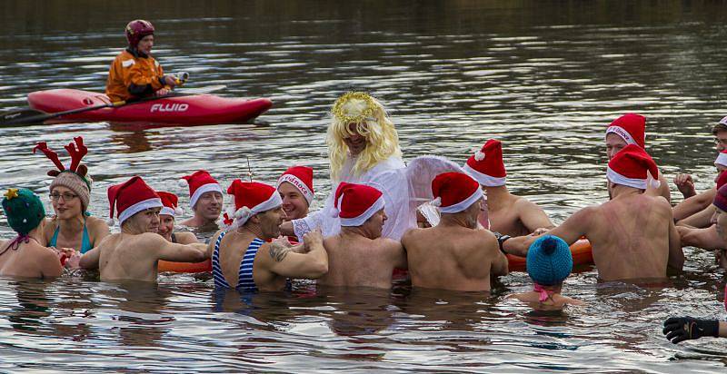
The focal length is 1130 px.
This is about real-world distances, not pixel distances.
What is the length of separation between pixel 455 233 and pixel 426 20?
99.2 ft

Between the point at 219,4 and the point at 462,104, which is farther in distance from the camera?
the point at 219,4

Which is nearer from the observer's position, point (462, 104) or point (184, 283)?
point (184, 283)

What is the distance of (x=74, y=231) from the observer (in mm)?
10758

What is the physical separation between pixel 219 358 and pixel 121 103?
1306 centimetres

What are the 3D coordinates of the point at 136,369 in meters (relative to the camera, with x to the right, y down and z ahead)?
(-1.44, 1.16, 7.23)

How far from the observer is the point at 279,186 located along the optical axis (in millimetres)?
10867

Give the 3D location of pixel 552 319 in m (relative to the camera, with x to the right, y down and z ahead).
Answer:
(1.39, 0.98, 8.38)

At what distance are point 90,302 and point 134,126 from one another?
10688 millimetres

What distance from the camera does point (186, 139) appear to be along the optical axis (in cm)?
1834

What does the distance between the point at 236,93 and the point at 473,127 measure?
6497 millimetres

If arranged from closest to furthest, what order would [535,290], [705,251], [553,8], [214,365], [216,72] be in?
[214,365], [535,290], [705,251], [216,72], [553,8]

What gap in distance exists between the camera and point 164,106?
19.7 m

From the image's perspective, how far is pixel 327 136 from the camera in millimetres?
10000

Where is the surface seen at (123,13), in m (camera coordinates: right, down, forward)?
(-8.87, -6.42, 41.88)

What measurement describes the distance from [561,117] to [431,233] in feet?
34.4

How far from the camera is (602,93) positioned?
21.8m

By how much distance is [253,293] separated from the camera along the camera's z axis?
9305mm

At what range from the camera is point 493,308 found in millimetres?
8852

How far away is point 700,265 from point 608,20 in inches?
1071

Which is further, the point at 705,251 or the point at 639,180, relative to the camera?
the point at 705,251

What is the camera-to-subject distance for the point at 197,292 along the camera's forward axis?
9.75 m

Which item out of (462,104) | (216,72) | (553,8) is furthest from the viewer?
(553,8)
